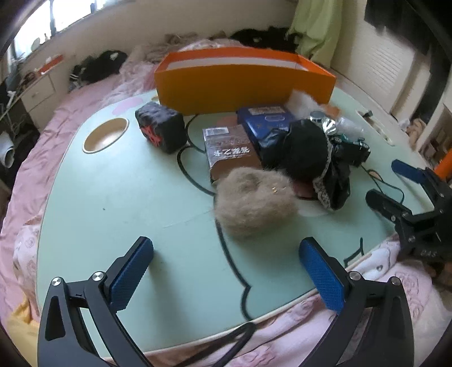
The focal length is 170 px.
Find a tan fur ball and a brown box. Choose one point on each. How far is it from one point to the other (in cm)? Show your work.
Tan fur ball: at (253, 199), depth: about 10.0 cm
Brown box: at (229, 149), depth: about 13.6 cm
Difference in the image plane: about 4.0 cm
Depth difference = 13.6 - 10.0 = 3.6 cm
Straight-line distance = sqrt(difference in the image plane^2 + depth difference^2) = sqrt(4.0^2 + 3.6^2) = 5.4 cm
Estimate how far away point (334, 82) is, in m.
0.173
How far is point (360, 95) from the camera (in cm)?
66.7
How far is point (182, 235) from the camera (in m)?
0.117
